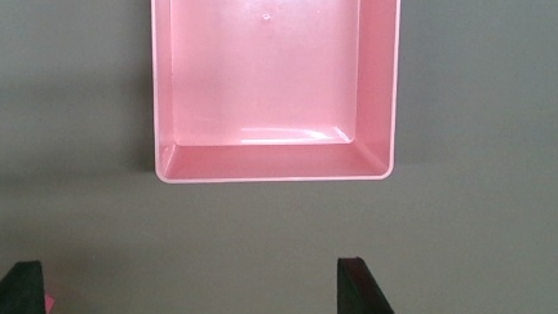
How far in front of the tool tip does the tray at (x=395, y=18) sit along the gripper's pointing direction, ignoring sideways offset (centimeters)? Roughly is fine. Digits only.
33
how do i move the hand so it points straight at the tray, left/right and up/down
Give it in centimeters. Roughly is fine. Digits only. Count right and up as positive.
[18, 9]
